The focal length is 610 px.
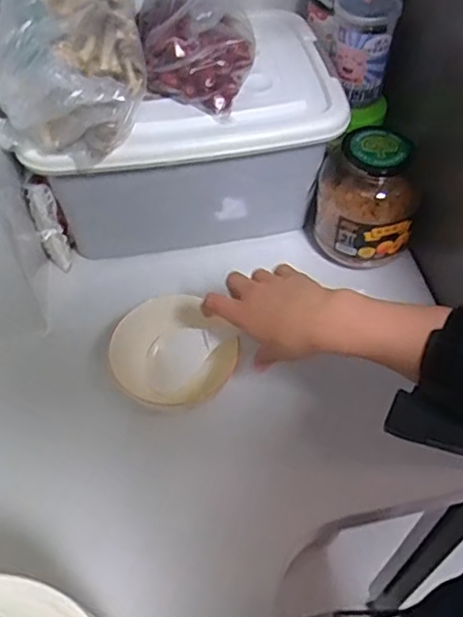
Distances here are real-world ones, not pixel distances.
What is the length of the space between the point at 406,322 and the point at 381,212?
299 mm

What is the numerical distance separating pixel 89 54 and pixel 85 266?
0.295 meters

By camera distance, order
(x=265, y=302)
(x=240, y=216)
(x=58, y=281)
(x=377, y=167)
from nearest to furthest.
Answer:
(x=265, y=302) < (x=377, y=167) < (x=58, y=281) < (x=240, y=216)

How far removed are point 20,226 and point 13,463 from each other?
0.897 ft

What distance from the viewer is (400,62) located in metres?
0.750

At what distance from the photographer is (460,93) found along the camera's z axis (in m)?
0.748

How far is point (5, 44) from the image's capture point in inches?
23.83

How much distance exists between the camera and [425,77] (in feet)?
2.464

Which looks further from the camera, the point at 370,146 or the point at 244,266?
the point at 244,266

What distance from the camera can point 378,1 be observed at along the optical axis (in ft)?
2.284

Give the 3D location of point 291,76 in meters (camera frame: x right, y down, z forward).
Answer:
(0.073, -0.281, 0.718)

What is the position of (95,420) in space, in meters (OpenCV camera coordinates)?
(-0.151, 0.123, 0.698)

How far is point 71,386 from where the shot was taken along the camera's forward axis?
0.713 m

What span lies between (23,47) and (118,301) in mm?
357

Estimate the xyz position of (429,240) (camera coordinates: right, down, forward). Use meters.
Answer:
(0.263, -0.091, 0.799)

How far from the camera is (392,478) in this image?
0.687 m

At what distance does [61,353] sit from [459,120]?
1.887 ft

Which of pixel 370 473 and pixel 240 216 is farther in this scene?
pixel 240 216

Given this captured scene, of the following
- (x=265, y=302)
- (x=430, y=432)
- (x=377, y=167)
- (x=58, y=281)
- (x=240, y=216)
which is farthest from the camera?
(x=240, y=216)

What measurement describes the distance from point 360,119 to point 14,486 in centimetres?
59.7

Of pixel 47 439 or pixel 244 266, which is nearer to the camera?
pixel 47 439

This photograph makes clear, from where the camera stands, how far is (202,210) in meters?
0.906

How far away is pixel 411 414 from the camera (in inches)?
18.84
